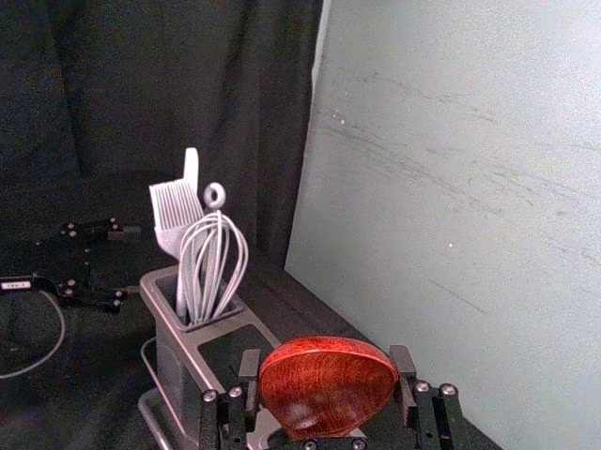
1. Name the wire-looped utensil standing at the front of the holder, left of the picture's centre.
A whisk
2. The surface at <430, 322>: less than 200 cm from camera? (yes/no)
Yes.
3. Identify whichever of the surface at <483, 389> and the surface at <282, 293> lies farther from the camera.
The surface at <483, 389>.
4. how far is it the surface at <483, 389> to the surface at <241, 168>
71.6 cm.
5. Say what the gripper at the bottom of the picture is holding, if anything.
A rounded, reddish-brown wooden object
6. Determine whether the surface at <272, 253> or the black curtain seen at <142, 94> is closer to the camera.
The black curtain seen at <142, 94>.
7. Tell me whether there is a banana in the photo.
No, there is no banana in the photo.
